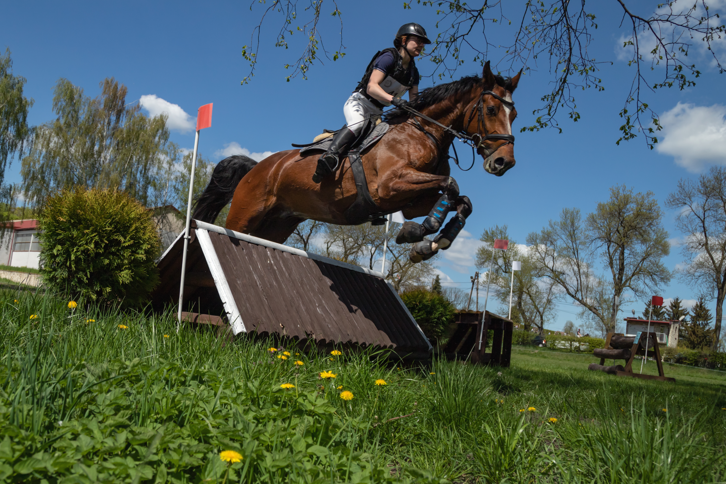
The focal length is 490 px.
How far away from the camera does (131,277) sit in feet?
17.2

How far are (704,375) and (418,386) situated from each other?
1819 centimetres

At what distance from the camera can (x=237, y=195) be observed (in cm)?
575

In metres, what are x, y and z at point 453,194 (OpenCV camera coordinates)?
(0.80, -0.42, 4.32)

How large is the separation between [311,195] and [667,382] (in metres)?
8.98

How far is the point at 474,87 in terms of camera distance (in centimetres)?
472

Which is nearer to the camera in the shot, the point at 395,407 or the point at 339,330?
the point at 395,407

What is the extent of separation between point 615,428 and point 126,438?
2019 millimetres

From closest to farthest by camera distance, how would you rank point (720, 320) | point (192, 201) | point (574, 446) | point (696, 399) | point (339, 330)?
point (574, 446) → point (339, 330) → point (696, 399) → point (192, 201) → point (720, 320)

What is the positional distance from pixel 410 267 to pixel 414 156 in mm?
31086

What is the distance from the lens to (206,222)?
593 cm

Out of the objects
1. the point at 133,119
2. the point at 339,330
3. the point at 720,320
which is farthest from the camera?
the point at 720,320

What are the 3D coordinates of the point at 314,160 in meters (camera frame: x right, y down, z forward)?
(-0.50, -0.84, 4.97)

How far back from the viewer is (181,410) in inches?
79.1

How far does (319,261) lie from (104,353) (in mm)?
2904

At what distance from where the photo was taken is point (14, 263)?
4573 cm

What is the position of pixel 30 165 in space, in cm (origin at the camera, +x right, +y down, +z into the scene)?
(-1566, -361, 2223)

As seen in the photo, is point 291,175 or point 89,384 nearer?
point 89,384

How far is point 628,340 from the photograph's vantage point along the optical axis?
46.0 ft

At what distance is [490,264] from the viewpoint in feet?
120

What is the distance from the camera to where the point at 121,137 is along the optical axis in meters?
24.5

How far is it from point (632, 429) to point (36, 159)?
26679 millimetres

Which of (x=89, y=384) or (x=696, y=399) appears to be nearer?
(x=89, y=384)
